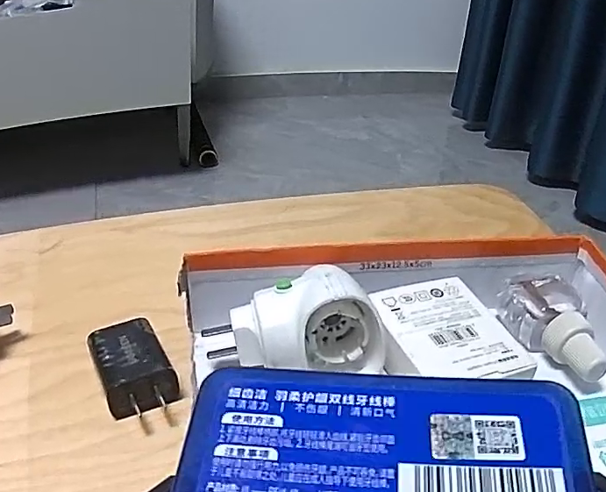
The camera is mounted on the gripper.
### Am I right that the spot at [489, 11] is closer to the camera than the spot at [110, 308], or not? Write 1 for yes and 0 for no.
0

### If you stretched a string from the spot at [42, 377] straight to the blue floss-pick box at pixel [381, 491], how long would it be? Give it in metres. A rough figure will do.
0.23

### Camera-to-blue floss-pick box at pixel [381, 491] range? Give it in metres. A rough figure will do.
0.12

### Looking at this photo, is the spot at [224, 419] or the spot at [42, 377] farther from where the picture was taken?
spot at [42, 377]

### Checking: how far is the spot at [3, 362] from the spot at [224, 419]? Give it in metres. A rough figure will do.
0.22

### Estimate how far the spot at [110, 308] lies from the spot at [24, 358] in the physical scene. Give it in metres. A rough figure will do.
0.06

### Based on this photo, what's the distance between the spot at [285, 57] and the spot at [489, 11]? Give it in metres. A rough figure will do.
0.51

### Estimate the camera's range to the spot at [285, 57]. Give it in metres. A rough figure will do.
1.61

